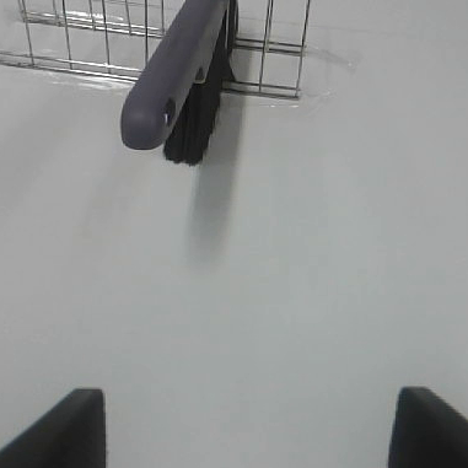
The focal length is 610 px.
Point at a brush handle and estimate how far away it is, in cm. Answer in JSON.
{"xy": [179, 60], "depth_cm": 41.2}
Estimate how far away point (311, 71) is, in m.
0.633
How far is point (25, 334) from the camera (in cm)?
40.5
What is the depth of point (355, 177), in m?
0.534
